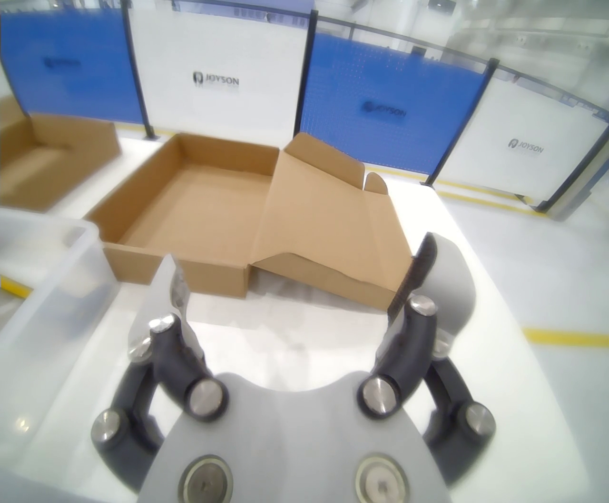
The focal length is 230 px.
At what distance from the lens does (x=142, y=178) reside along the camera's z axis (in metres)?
0.370

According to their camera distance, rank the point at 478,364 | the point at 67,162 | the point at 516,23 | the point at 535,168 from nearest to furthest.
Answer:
the point at 478,364, the point at 67,162, the point at 516,23, the point at 535,168

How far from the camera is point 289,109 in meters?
2.074

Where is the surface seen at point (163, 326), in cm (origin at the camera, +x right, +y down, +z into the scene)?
(-4.8, 2.9, 7.9)

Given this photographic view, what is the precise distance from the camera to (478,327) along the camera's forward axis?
32.2 centimetres

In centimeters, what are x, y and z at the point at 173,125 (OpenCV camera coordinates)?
(-127.6, -119.2, 225.3)

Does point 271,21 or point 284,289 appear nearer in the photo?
point 284,289

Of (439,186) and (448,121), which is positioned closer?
(448,121)

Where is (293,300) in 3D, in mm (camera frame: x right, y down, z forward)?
(-9, 76, 309)

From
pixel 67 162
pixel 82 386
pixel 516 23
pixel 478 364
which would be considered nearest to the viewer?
pixel 82 386

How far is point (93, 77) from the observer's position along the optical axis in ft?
6.470

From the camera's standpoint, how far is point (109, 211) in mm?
310

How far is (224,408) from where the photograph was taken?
0.186ft

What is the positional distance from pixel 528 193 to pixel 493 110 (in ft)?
4.081

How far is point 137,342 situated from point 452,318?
4.41 inches

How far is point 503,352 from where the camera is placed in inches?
11.78

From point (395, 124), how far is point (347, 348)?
93.46 inches

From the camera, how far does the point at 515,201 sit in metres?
2.643

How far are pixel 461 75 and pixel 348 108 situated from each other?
966mm

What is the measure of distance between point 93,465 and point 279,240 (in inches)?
10.74

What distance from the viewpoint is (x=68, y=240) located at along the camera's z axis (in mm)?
233

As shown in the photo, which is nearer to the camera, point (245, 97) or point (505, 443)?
point (505, 443)

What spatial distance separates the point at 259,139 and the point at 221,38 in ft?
2.736
